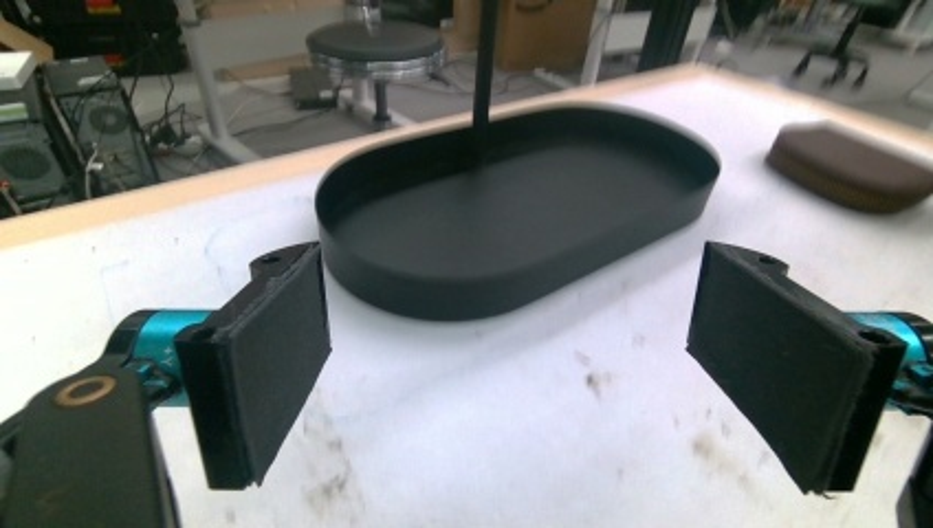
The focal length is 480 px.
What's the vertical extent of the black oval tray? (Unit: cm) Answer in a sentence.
It stands 3.0 cm high.
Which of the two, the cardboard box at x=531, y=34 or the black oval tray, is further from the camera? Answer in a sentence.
The farther one is the cardboard box.
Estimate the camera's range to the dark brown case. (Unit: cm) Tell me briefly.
34.8 cm, roughly.
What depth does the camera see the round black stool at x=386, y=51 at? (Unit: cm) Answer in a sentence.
The camera is 99.0 cm from the round black stool at x=386, y=51.
